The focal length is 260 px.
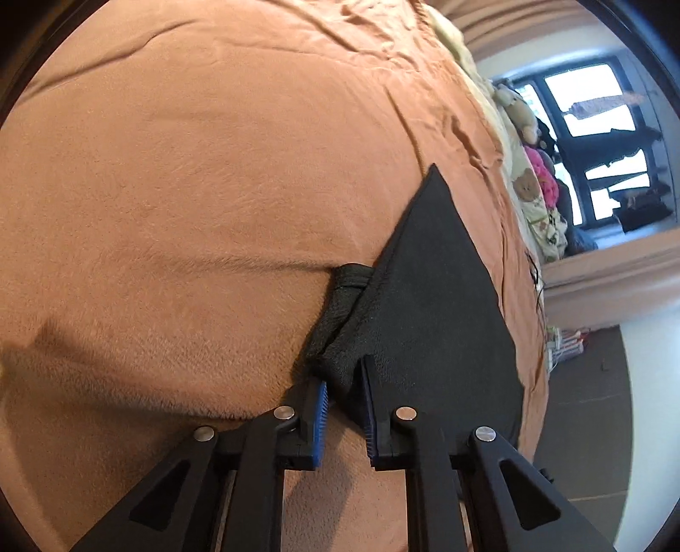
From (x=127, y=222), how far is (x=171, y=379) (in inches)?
2.22

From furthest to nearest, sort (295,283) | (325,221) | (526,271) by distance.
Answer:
(526,271), (325,221), (295,283)

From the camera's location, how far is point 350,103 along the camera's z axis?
0.189m

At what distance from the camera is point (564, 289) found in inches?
52.08

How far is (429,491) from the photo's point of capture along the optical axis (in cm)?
4.4

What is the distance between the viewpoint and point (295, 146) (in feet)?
0.432

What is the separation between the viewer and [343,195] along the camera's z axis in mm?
152

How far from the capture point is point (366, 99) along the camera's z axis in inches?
8.46

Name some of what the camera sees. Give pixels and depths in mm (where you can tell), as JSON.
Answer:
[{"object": "bed", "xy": [191, 191], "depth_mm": 86}, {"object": "black cloth", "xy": [438, 306]}]

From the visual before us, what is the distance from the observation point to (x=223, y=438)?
0.208 feet

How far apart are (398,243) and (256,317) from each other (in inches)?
4.62

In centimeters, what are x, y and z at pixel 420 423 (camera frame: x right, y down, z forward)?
(2.3, 3.8, 6.9)

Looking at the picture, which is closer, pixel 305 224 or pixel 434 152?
pixel 305 224

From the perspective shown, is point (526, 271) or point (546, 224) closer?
point (526, 271)

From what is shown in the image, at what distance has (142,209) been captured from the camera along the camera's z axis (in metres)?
0.071

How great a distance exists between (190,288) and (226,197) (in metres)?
0.043

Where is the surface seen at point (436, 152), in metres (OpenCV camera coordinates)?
(0.134, -0.204, 0.317)

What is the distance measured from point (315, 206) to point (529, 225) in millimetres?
1752
